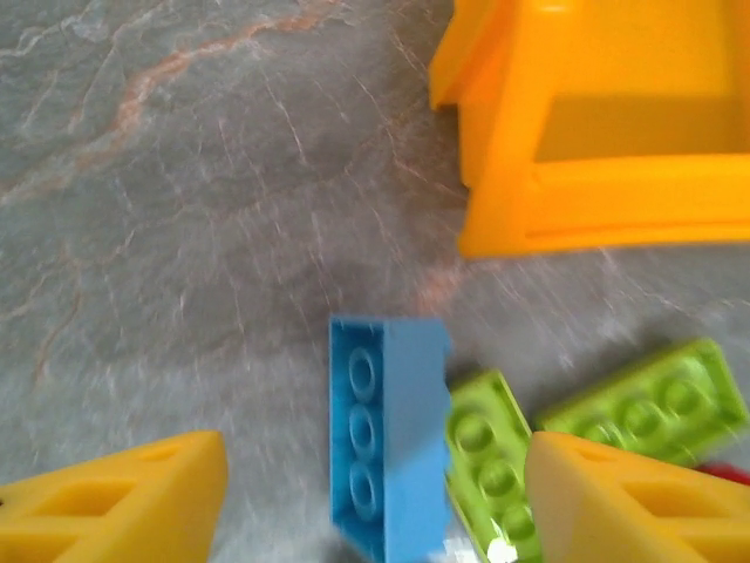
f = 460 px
Q1. If this photo were flipped top-to-bottom, on which side would the orange bin near (609, 199) appear, left or right?
A: left
B: right
A1. B

Q2. If the image were cropped to keep only x >= width / 2, would the part of the orange bin near (609, 199) be cut out?
A: yes
B: no
A2. B

